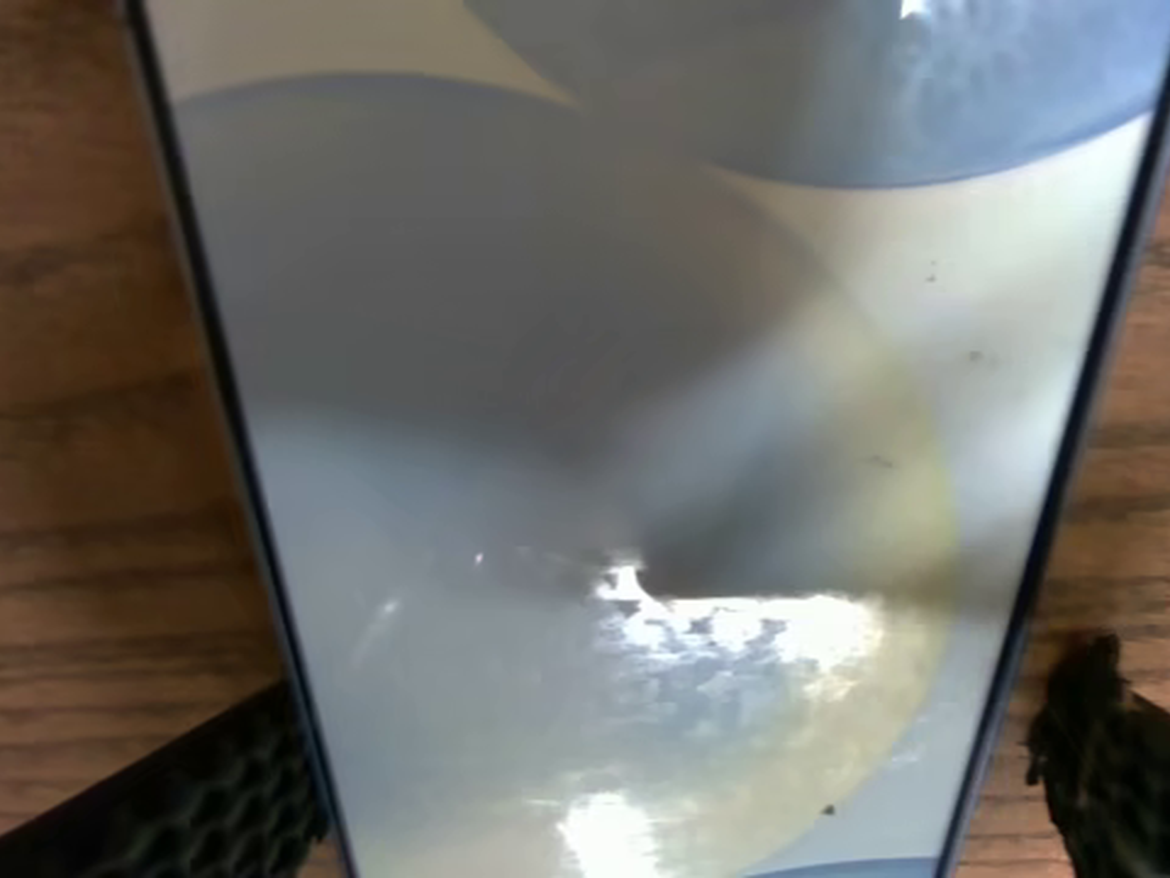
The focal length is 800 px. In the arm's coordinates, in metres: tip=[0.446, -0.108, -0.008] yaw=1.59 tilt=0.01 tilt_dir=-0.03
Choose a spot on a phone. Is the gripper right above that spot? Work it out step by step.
Phone: at (661, 267)
Spot straight below the gripper: (652, 721)
Gap right in the image ≈ 0.001 m
Gap up in the image ≈ 0.056 m
Image right, in the arm's axes = (cos(yaw), sin(yaw)) = (cos(1.59), sin(1.59)) = (-0.019, 1.000)
Image up, in the arm's axes = (-sin(yaw), cos(yaw)) = (-1.000, -0.019)
Move = gap right × image right + gap up × image up = 0.001 × (-0.019, 1.000) + 0.056 × (-1.000, -0.019) = (-0.056, 0.000) m
Goal = tip + move = (0.446, -0.108) + (-0.056, 0.000) = (0.390, -0.108) m
Length of the move = √((-0.056)² + 0.000²) = 0.056 m
Lined up (within 0.02 m)? 0.056 ≥ 0.02, so no
